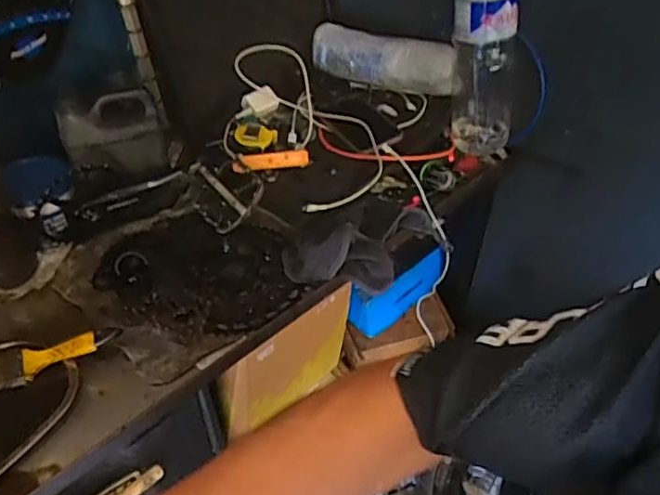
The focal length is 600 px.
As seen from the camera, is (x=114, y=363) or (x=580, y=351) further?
(x=114, y=363)

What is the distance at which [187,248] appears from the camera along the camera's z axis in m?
0.84

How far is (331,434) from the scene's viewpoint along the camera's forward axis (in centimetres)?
38.2

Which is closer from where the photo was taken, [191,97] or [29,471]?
[29,471]

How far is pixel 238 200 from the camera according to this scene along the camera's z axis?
85.0 cm

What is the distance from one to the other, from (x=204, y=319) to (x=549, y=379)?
19.65 inches

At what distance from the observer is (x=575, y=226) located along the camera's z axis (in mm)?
1106

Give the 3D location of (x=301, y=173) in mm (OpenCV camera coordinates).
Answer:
(-42, -108, 875)

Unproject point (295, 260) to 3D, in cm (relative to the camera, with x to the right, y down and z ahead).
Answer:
(-4.7, 1.8, 81.7)

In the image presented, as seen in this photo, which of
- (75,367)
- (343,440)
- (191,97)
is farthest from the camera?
(191,97)

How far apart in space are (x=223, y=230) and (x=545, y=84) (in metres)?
0.48

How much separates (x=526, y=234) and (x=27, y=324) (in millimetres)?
851

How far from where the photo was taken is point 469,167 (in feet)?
3.11

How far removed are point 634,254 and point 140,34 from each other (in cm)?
95.0

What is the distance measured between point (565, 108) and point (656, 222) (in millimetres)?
373

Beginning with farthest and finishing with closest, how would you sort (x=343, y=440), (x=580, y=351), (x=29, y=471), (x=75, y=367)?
1. (x=75, y=367)
2. (x=29, y=471)
3. (x=343, y=440)
4. (x=580, y=351)

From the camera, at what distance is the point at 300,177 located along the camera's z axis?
2.862 feet

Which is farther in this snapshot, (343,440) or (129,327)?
(129,327)

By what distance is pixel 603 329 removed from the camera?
11.53 inches

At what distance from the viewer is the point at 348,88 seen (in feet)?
3.46

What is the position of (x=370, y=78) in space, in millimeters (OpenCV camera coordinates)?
(69, -283, 1011)

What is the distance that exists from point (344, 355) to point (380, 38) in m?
0.61

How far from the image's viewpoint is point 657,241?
112.4cm
